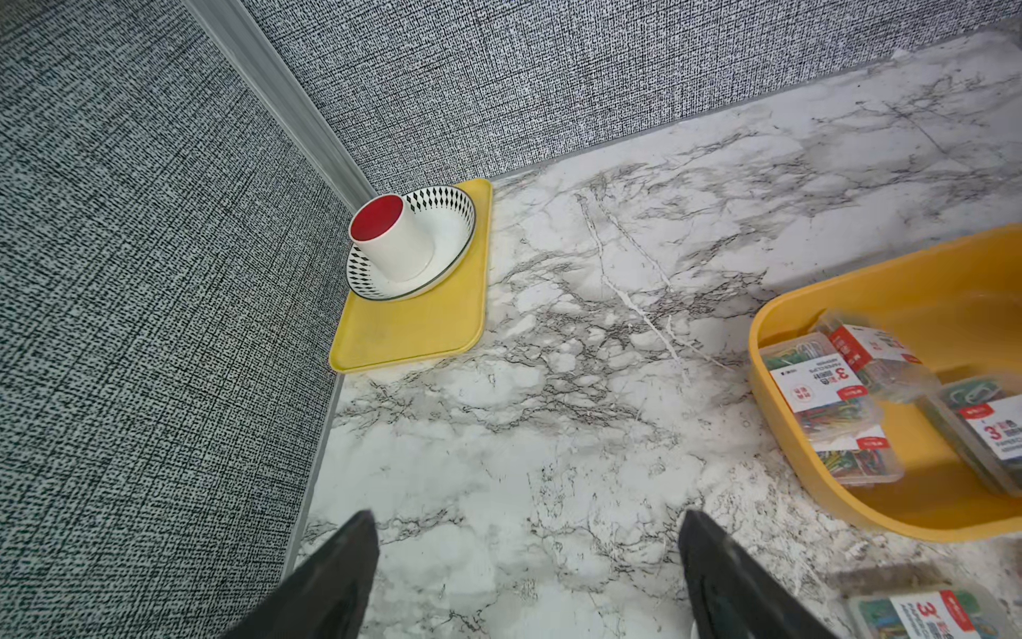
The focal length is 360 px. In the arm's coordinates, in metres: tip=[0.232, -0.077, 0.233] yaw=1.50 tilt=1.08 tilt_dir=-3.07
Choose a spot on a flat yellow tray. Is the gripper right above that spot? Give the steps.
Flat yellow tray: pixel (409, 326)
Spot straight below the gripper: (598, 564)
Gap right in the image ~ -0.212 m
Gap up in the image ~ 0.245 m
Image right, in the arm's axes = (cos(yaw), sin(yaw)) = (cos(1.50), sin(1.50)) = (0.071, 0.997)
Image up, in the arm's axes = (-sin(yaw), cos(yaw)) = (-0.997, 0.071)
Move = gap right * image right + gap up * image up = -0.212 * (0.071, 0.997) + 0.245 * (-0.997, 0.071) = (-0.259, -0.194) m
New position = tip + move = (0.232, -0.077) + (-0.259, -0.194) = (-0.027, -0.271) m
Length of the move = sqrt((-0.259)**2 + (-0.194)**2) = 0.324 m
Lined up (within 0.02 m)? 0.324 >= 0.02, so no
